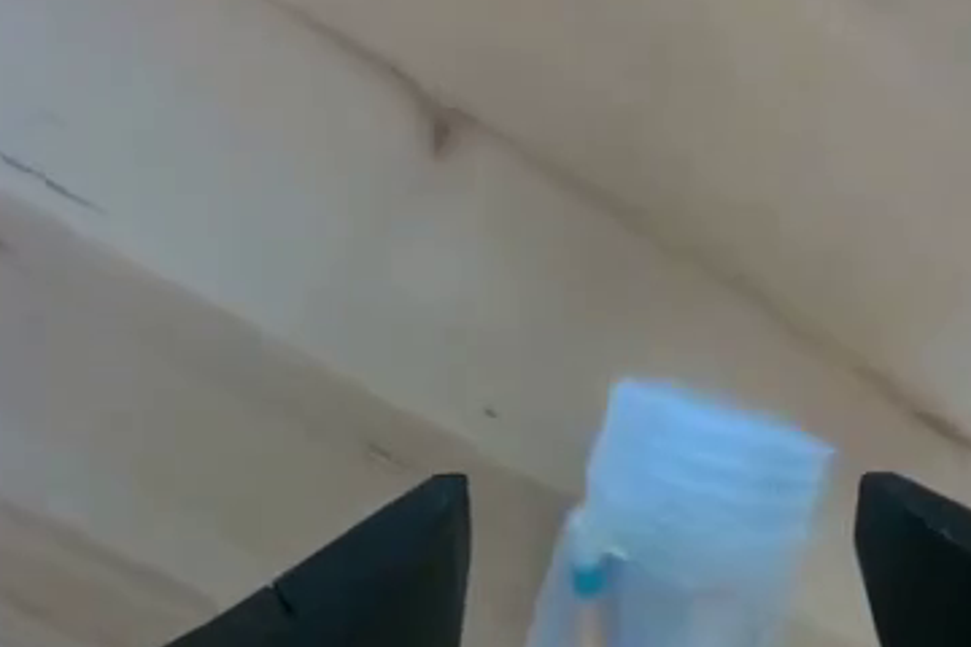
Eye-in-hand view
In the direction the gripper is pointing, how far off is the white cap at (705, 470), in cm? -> 2.9 cm
